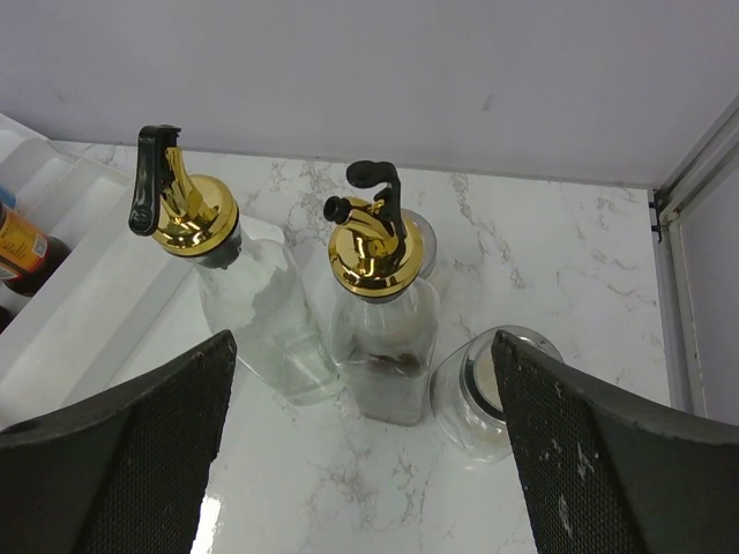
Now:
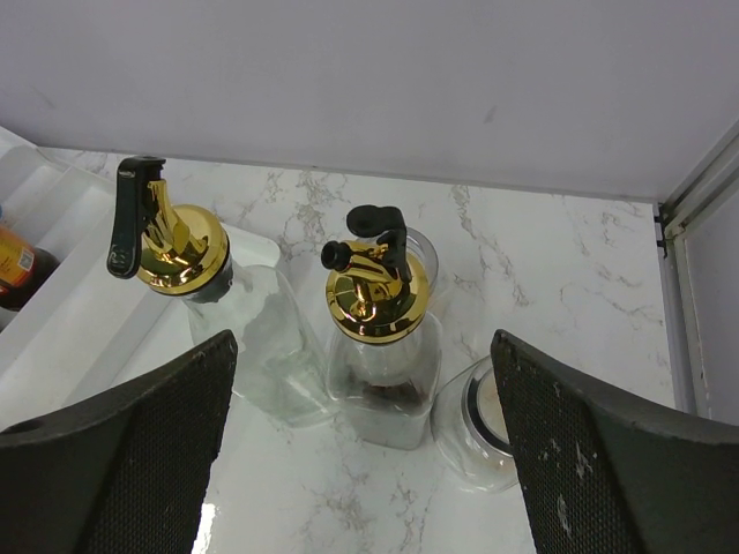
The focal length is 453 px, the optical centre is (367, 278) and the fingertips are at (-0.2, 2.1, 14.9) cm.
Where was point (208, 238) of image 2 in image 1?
[219, 207]
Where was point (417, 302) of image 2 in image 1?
[412, 259]
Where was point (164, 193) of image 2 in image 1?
[180, 161]
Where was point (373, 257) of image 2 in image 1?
[371, 212]
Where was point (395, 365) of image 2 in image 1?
[393, 325]
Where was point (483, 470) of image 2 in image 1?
[482, 443]
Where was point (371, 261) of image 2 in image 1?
[369, 215]
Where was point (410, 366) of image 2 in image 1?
[408, 330]
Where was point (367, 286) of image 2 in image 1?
[366, 244]
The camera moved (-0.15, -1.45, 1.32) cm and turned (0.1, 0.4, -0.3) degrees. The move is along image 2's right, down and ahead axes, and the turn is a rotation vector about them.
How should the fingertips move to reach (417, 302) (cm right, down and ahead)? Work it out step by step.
In image 1: (412, 259)
Lens distortion: small
With the camera's turn undone = (412, 259) rotated by (-0.1, -0.4, 0.3) degrees = (409, 260)
Disparity in y = 260 - 302 = -42 px
Pixels from centre = 260 - 278 = -18 px
Depth = (focal length * move down - pixels from centre * move ahead) / disparity = (453 * (-1.45) - (-18) * 1.32) / (-42) = (-656.85 - (-23.76)) / (-42) = -633.09 / (-42) = 15.1 cm
Right of the camera = (x - centre x) * depth / focal length = (417 - 367) * 15.1 / 453 = 1.7 cm
Down from the camera = (y - centre y) * depth / focal length = (302 - 278) * 15.1 / 453 = 0.8 cm
From the fingertips = (right, down, depth) - fingertips = (1.7, 0.8, 15.1) - (-0.2, 2.1, 14.9) = (1.9, -1.3, 0.2) cm
Would the fingertips close on that exact spot? maybe
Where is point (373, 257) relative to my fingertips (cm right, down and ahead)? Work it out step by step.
In image 1: (371, 212)
Lens distortion: small
With the camera's turn undone = (371, 212) rotated by (-0.1, -0.4, 0.3) degrees = (368, 213)
Disparity in y = 213 - 257 = -44 px
Pixels from centre = 213 - 278 = -65 px
Depth = (focal length * move down - pixels from centre * move ahead) / disparity = (453 * (-1.45) - (-65) * 1.32) / (-44) = (-656.85 - (-85.8)) / (-44) = -571.05 / (-44) = 13.0 cm
Right of the camera = (x - centre x) * depth / focal length = (373 - 367) * 13.0 / 453 = 0.2 cm
Down from the camera = (y - centre y) * depth / focal length = (257 - 278) * 13.0 / 453 = -0.6 cm
From the fingertips = (right, down, depth) - fingertips = (0.2, -0.6, 13.0) - (-0.2, 2.1, 14.9) = (0.4, -2.7, -1.9) cm
Would the fingertips close on that exact spot? no
